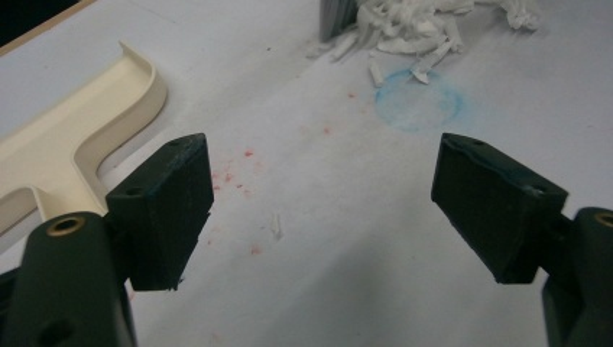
From the viewpoint of this photo, the point at <292, 81> is 20.6 centimeters away.
From the viewpoint of this photo, the point at <482, 28> is 19.6 centimeters away.
The point at <579, 36> has a depth from the camera of 17.5 centimeters.
Of the point at <321, 162> and the point at <411, 13>, the more distant from the viewpoint is the point at <411, 13>.
Seen from the camera, the point at <405, 130> lies at a depth of 16.5 centimeters.
